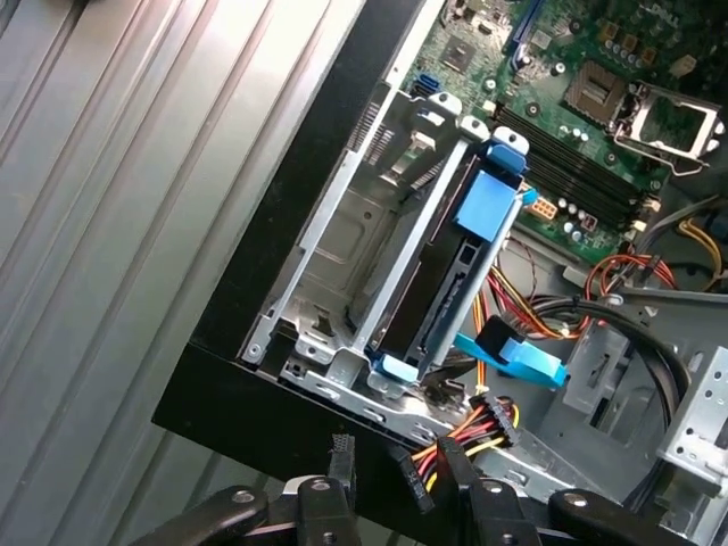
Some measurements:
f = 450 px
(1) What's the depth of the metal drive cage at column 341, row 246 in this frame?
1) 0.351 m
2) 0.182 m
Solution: 1
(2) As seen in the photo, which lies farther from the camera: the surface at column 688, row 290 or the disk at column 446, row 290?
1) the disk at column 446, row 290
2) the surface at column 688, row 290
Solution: 2
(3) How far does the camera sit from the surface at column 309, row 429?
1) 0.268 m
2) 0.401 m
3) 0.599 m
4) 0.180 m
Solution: 4
